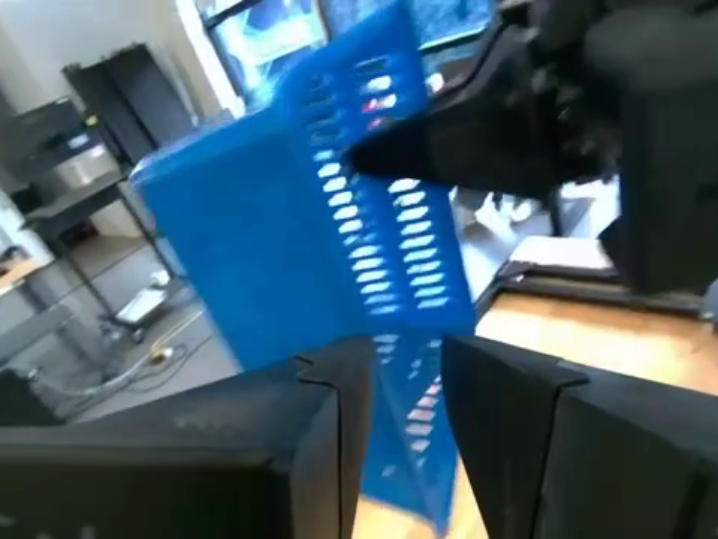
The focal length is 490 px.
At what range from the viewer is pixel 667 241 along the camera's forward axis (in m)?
0.129

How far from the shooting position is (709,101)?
0.363 feet

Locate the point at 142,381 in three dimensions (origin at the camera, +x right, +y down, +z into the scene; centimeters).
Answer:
(-122.8, 63.3, 274.1)

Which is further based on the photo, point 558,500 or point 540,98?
point 540,98

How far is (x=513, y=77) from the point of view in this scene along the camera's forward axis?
0.578ft

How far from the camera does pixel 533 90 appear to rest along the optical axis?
0.572 feet

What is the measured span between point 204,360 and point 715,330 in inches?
99.34

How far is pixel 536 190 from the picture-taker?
189 mm

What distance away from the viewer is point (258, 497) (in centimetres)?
3.6

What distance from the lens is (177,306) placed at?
3.532m

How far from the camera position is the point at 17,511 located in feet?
0.119

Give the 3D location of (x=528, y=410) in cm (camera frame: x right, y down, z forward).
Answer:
(2.4, 2.0, 6.9)

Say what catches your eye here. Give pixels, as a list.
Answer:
- basket [299,240]

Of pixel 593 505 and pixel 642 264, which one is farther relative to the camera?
pixel 642 264

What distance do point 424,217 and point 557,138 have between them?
66 mm

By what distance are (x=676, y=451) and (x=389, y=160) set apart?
0.174 metres

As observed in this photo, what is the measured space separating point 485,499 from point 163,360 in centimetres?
308.2

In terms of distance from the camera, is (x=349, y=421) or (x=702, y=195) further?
(x=702, y=195)
